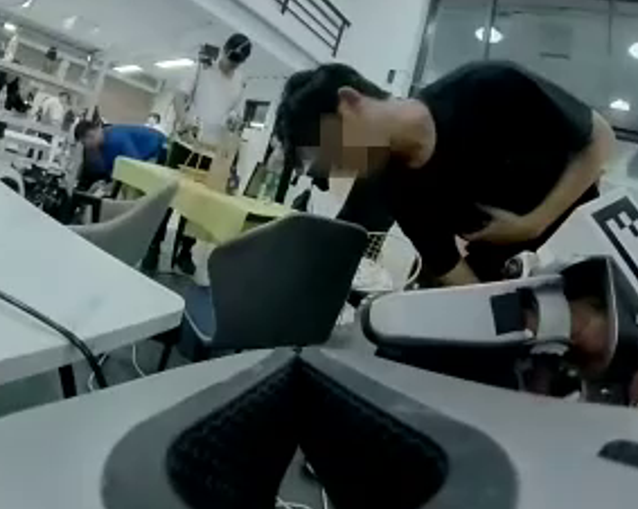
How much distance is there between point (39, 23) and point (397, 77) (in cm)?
422.6

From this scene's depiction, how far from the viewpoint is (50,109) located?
2318 millimetres

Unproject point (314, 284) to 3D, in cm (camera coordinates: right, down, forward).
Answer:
(-1.1, 8.1, 90.6)

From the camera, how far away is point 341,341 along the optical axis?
210.8 centimetres

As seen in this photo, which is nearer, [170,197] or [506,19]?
[170,197]

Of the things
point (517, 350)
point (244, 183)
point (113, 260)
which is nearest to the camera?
point (517, 350)

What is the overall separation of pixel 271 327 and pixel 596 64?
4860 millimetres

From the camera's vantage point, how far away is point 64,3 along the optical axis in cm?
261.4

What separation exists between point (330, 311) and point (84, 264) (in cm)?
76.9

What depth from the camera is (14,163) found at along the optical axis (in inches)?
78.01

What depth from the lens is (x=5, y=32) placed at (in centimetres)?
190.3

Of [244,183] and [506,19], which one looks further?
[506,19]

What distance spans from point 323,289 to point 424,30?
4845mm

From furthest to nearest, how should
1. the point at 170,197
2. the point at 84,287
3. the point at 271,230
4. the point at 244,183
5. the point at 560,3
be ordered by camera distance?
the point at 560,3 → the point at 244,183 → the point at 170,197 → the point at 271,230 → the point at 84,287

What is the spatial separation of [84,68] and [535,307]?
359.1 centimetres

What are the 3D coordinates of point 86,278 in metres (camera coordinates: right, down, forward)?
(-0.188, 0.026, 0.247)

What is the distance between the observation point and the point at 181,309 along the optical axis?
0.864 feet

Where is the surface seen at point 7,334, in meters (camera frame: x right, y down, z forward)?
(-0.165, 0.051, 0.145)

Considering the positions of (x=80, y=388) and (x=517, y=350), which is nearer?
(x=517, y=350)

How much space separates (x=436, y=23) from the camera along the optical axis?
4.193 meters

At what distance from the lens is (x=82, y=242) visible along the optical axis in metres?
0.315

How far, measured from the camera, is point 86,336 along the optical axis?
179 millimetres

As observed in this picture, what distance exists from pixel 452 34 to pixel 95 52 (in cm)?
456.7
